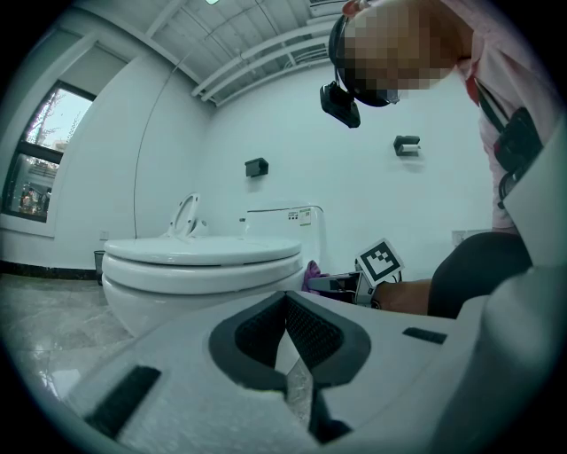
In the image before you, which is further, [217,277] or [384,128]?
[384,128]

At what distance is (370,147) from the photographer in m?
0.757

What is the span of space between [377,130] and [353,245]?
86.1 cm

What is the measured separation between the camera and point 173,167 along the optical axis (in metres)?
1.264

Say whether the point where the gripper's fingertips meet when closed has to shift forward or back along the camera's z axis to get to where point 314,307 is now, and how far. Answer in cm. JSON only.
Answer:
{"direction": "back", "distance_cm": 3.0}

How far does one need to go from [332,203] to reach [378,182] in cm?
33.2

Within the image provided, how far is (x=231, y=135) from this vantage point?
1.362m

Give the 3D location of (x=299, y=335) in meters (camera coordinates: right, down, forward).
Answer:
(0.011, 0.082, 0.083)

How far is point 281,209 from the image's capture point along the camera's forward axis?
61.8 centimetres

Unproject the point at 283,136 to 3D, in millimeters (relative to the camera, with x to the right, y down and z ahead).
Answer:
(-10, -783, 1054)

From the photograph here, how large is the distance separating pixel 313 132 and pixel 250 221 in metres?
0.885

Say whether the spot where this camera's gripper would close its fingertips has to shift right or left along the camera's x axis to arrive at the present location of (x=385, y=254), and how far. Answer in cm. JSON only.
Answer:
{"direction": "right", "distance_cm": 16.7}

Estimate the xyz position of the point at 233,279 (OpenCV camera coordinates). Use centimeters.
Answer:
(-5.9, 6.2, 14.3)

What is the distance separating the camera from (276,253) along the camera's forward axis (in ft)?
0.673

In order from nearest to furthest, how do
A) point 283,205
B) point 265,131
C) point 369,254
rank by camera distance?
point 369,254 → point 283,205 → point 265,131

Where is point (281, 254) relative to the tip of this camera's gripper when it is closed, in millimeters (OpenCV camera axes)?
(-13, -7, 106)

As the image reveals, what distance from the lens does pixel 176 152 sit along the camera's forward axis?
1.282 m

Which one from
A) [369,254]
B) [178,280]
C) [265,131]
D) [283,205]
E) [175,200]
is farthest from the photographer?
[175,200]

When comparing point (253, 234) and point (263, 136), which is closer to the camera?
point (253, 234)

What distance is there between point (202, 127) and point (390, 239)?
2606mm

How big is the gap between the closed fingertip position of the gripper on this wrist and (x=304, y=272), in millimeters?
210

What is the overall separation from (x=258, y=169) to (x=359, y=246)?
2.950ft

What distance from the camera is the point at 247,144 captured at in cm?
121.6

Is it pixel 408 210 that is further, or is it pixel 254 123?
pixel 254 123

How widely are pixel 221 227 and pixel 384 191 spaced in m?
1.351

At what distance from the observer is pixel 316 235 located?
0.502 m

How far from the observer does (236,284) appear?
0.145 m
